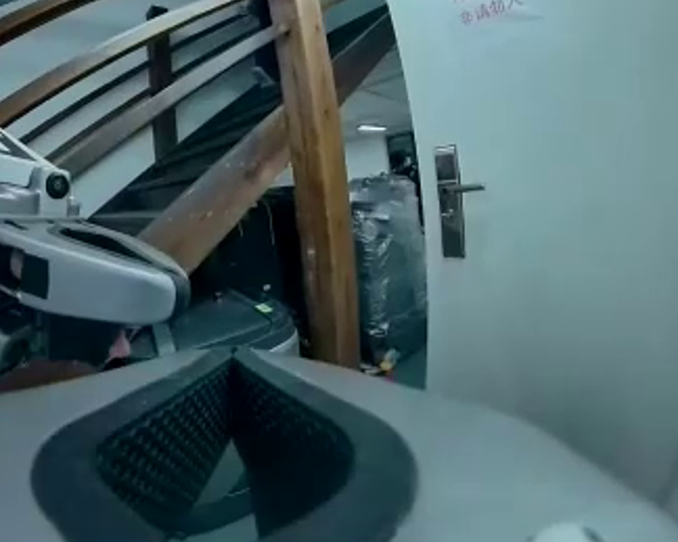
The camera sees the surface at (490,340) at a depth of 40 inches.
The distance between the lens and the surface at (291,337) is 40 inches.
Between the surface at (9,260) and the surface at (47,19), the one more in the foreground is the surface at (9,260).
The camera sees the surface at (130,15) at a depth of 59 inches.
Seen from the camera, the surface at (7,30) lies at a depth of 12 inches.
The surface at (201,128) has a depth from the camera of 80 inches.
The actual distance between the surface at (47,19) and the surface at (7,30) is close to 5 inches.
